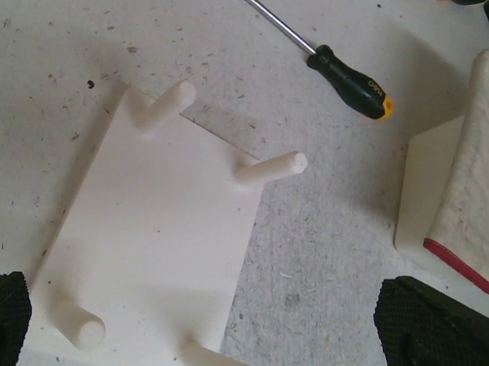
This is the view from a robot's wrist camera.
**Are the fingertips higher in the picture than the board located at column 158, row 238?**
no

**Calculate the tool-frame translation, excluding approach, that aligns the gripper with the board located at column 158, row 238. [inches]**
left: 1.2 inches / down: 2.9 inches

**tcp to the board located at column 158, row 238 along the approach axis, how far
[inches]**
4.9 inches

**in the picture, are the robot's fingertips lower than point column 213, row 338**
no

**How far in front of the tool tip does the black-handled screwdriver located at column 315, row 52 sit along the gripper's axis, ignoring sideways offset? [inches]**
11.4 inches

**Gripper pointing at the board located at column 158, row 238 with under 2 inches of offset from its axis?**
no

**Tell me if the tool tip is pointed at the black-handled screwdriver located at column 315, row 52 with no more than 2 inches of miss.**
no

